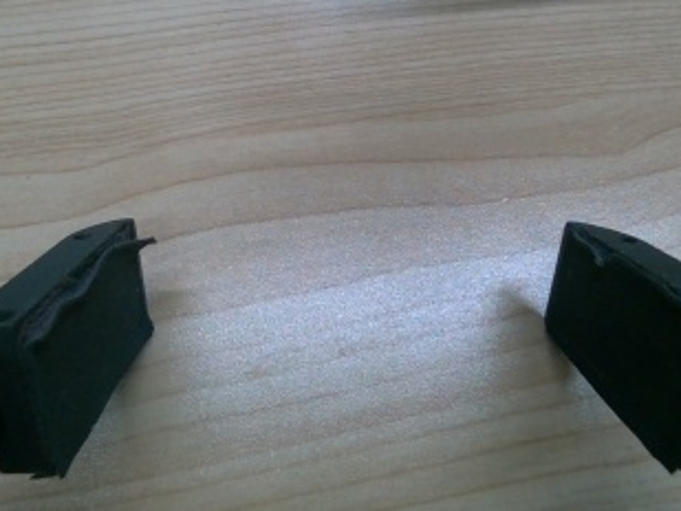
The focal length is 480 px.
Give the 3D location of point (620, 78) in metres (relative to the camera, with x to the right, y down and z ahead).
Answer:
(0.075, -0.048, 0.131)

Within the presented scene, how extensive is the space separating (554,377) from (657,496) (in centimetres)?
2.6

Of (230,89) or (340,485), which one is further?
(230,89)

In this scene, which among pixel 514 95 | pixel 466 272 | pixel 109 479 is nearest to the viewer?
pixel 109 479

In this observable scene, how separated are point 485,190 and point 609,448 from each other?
0.059m

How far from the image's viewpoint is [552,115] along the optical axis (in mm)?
125

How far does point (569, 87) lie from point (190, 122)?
100mm

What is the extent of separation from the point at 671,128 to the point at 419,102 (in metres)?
0.064

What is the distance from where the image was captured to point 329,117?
0.399 ft

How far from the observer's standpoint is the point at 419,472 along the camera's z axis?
89 mm

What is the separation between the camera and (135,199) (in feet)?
0.358

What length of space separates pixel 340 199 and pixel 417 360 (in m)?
0.040

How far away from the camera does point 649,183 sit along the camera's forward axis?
11.8cm

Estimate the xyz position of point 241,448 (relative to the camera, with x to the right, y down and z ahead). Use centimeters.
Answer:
(-1.9, 3.6, 8.9)

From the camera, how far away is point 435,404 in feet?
0.309

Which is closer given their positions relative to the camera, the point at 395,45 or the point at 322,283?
the point at 322,283

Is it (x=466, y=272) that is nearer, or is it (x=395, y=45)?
(x=466, y=272)

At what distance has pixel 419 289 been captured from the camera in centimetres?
10.4

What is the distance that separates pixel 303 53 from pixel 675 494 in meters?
0.128

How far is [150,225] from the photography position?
4.20 inches

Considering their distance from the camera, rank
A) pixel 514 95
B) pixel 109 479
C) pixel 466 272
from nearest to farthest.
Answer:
pixel 109 479, pixel 466 272, pixel 514 95

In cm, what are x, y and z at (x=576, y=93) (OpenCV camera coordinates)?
(6.2, -4.3, 12.9)

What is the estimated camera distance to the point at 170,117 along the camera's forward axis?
119mm
